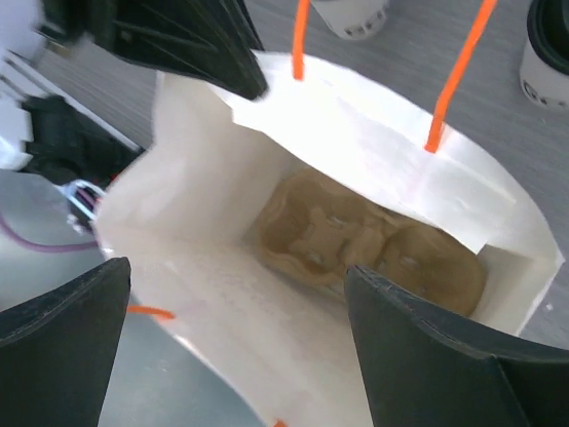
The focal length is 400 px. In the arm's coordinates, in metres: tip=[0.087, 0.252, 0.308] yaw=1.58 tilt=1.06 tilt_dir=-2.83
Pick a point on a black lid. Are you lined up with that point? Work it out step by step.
Black lid: pixel (547, 20)
Where the gripper would land if lowered straight down: (373, 273)
Gap right in the image ≈ 0.135 m
Gap up in the image ≈ 0.166 m
Image right, in the arm's axes = (cos(yaw), sin(yaw)) = (cos(1.58), sin(1.58)) = (-0.009, 1.000)
Image up, in the arm's axes = (-sin(yaw), cos(yaw)) = (-1.000, -0.009)
Move = gap right × image right + gap up × image up = 0.135 × (-0.009, 1.000) + 0.166 × (-1.000, -0.009) = (-0.167, 0.134) m
Target = tip + move = (0.087, 0.252) + (-0.167, 0.134) = (-0.080, 0.386) m
Length of the move = √((-0.167)² + 0.134²) = 0.214 m
Lined up (within 0.02 m)? 0.214 ≥ 0.02, so no
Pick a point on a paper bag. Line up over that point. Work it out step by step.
Paper bag: pixel (181, 212)
Where the gripper would land if lowered straight down: (373, 273)
Gap right in the image ≈ -0.091 m
Gap up in the image ≈ 0.041 m
Image right, in the arm's axes = (cos(yaw), sin(yaw)) = (cos(1.58), sin(1.58)) = (-0.009, 1.000)
Image up, in the arm's axes = (-sin(yaw), cos(yaw)) = (-1.000, -0.009)
Move = gap right × image right + gap up × image up = -0.091 × (-0.009, 1.000) + 0.041 × (-1.000, -0.009) = (-0.040, -0.091) m
Target = tip + move = (0.087, 0.252) + (-0.040, -0.091) = (0.047, 0.161) m
Length of the move = √((-0.040)² + (-0.091)²) = 0.099 m
Lined up before the move (within 0.02 m)? 0.099 ≥ 0.02, so no
